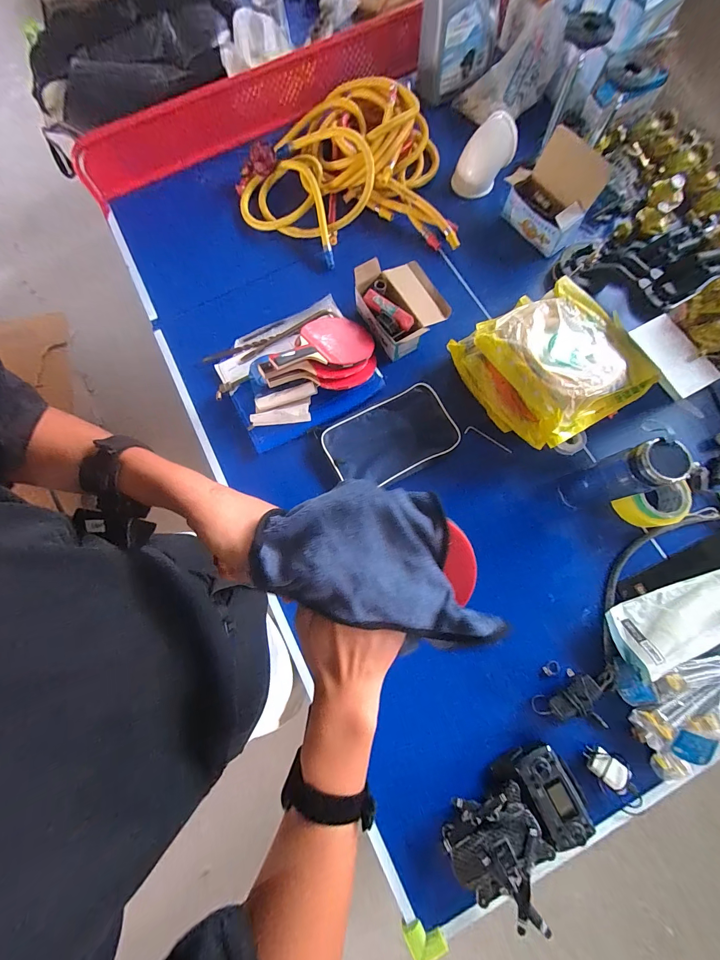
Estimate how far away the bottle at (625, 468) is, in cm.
60.2
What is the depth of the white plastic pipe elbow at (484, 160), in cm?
86.7
